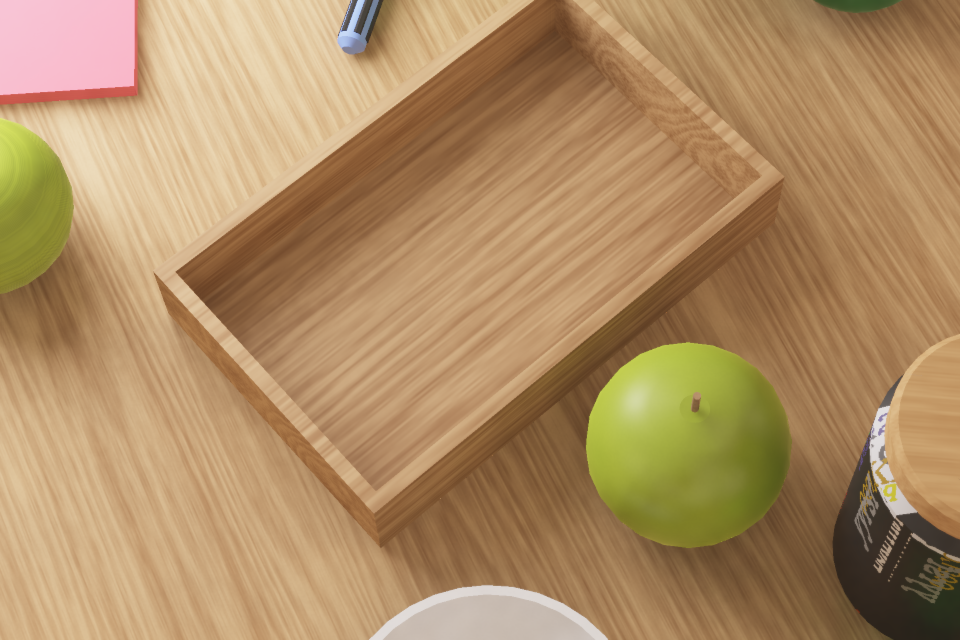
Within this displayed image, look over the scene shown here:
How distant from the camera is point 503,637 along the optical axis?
676 mm

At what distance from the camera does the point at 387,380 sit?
2.368 feet

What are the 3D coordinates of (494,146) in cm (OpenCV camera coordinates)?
(0.5, -6.2, 76.0)

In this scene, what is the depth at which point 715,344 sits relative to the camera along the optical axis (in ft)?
2.389

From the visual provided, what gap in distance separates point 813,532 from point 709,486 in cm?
6.5

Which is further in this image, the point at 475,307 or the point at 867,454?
the point at 475,307

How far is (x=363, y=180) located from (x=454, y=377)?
0.084m

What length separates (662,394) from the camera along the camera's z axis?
2.154ft

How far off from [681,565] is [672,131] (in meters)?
0.159

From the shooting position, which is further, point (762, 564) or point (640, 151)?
point (640, 151)

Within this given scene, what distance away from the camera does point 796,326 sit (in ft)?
2.396

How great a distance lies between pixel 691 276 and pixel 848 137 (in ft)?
0.286

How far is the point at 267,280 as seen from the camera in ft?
2.425

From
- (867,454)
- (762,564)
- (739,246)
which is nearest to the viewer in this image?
(867,454)

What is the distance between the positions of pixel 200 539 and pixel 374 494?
0.226ft

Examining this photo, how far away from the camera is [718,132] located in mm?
725

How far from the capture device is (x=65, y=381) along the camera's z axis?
28.65 inches

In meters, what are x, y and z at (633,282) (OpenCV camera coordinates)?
(0.051, -0.012, 0.702)

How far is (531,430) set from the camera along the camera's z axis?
71.6 cm

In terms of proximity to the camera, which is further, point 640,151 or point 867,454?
point 640,151

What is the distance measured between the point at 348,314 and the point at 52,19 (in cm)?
16.5

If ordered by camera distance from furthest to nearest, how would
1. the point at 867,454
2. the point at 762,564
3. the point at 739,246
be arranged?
the point at 739,246 > the point at 762,564 > the point at 867,454

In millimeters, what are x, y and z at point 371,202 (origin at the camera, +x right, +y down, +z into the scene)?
(-39, -42, 751)
